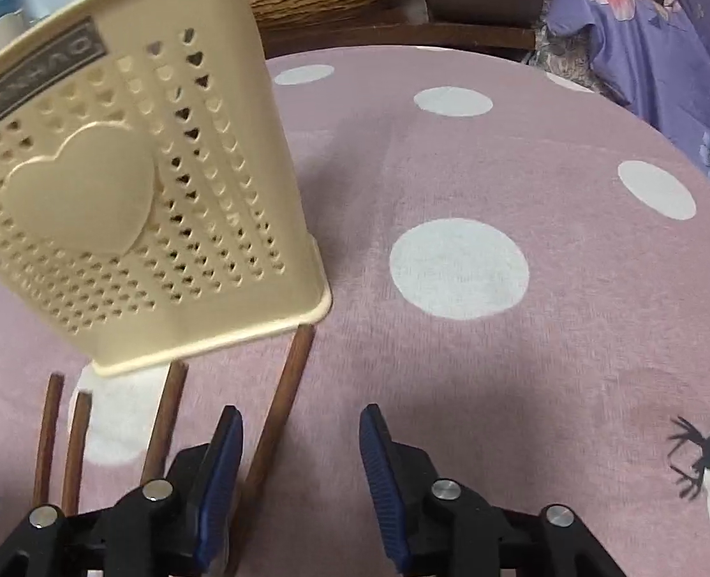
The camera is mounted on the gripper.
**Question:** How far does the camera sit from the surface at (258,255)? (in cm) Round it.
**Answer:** The surface at (258,255) sits about 14 cm away.

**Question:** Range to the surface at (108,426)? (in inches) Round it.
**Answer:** I'd estimate 6 in.

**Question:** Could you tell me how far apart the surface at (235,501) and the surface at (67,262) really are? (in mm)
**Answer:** approx 113 mm

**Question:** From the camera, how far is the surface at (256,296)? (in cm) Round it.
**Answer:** I'd say 16 cm.

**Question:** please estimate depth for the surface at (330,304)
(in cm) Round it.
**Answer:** About 18 cm.

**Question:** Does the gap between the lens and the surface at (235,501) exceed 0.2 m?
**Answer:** no

